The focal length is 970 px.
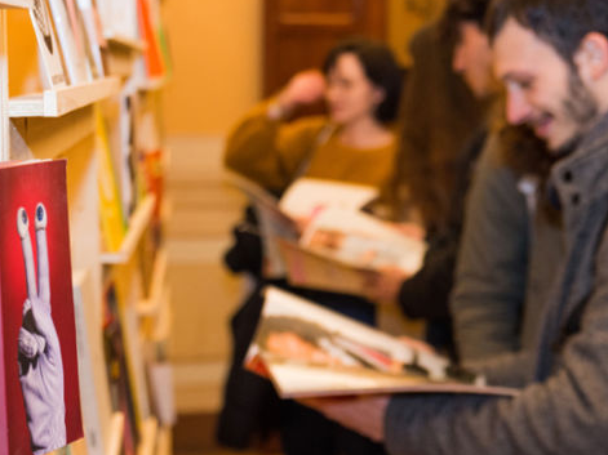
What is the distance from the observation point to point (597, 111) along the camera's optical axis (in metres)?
1.58

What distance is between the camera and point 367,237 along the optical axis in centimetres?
260

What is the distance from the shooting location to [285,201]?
2.89 m

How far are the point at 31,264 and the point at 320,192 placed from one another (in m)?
2.09

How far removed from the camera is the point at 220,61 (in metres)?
4.51

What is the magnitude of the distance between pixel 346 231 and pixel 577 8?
113 cm

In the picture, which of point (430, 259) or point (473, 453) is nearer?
point (473, 453)

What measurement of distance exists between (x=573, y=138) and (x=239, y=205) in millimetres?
3012

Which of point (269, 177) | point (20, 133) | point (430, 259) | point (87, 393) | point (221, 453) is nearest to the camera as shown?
point (20, 133)

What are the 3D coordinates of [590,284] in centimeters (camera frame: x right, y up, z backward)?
(44, -9, -152)

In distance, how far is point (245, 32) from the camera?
4529mm

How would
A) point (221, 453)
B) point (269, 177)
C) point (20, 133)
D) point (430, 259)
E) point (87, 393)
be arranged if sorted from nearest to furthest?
point (20, 133) → point (87, 393) → point (430, 259) → point (269, 177) → point (221, 453)

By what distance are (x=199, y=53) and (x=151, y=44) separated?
1.85m

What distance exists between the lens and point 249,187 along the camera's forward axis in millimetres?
2637

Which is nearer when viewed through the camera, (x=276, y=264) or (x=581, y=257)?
(x=581, y=257)

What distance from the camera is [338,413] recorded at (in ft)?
5.56

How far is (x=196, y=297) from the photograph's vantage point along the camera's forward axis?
4518 millimetres

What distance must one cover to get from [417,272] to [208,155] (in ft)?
7.24

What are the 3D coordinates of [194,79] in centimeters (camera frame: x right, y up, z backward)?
(-51, 69, -450)

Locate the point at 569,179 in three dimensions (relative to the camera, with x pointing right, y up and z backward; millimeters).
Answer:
(421, 75, -1561)

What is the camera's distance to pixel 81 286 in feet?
4.64

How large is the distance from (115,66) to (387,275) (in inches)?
37.6

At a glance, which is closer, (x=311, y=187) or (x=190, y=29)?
(x=311, y=187)
